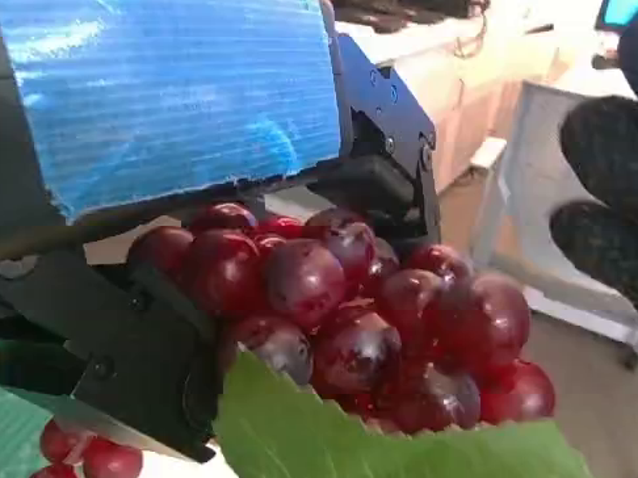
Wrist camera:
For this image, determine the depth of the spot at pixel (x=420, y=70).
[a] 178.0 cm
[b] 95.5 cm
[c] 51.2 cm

a

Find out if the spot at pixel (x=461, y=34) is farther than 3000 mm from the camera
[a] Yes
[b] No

b

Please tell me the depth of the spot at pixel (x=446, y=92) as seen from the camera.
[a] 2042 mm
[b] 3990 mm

a

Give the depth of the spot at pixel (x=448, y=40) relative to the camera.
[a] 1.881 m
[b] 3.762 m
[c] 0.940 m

a

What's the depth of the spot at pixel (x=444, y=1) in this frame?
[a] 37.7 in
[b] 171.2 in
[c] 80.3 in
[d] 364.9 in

c

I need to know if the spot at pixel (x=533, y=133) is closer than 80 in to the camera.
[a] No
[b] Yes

b

